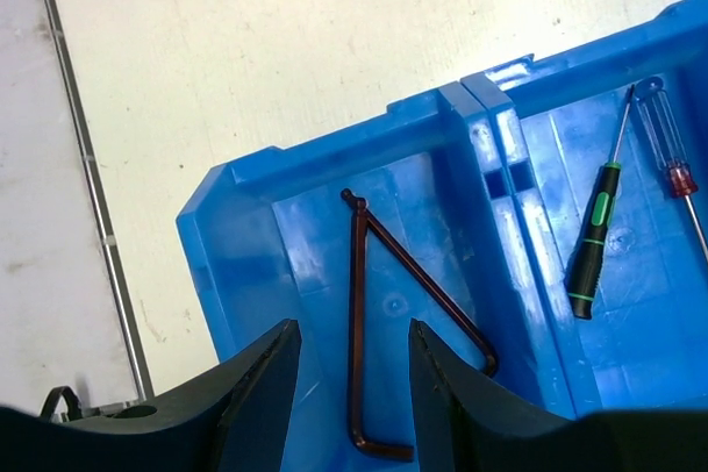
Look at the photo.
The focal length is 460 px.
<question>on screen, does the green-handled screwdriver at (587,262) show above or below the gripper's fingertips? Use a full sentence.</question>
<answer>The green-handled screwdriver at (587,262) appears above the gripper's fingertips in the picture.</answer>
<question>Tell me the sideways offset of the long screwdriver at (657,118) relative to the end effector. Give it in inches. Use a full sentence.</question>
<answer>The left/right gap between the gripper fingers and the long screwdriver at (657,118) measures 7 in right.</answer>
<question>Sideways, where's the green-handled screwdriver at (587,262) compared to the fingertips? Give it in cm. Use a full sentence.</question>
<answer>The off-center distance of the green-handled screwdriver at (587,262) from the gripper centerline is 14 cm right.</answer>
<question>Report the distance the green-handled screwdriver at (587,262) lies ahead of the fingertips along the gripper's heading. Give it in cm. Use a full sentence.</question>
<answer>The gripper's remaining advance to be level with the green-handled screwdriver at (587,262) is 11 cm.</answer>
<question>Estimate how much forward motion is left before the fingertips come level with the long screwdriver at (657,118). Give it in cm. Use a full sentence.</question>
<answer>The approach-axis offset between the TCP and the long screwdriver at (657,118) is 17 cm.</answer>
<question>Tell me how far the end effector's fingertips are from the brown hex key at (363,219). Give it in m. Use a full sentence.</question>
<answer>The distance from the fingertips to the brown hex key at (363,219) is 0.17 m.</answer>
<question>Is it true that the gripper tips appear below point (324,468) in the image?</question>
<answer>No.</answer>
